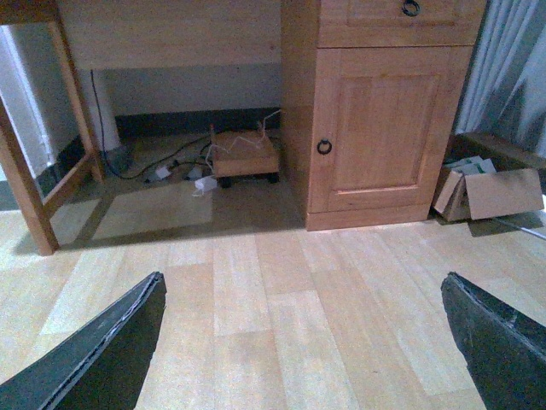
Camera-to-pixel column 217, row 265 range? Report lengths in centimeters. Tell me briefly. I'd estimate 94.5 centimeters.
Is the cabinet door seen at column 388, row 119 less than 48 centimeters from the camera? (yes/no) no
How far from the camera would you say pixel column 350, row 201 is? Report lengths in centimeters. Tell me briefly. 105.4 centimeters or so.
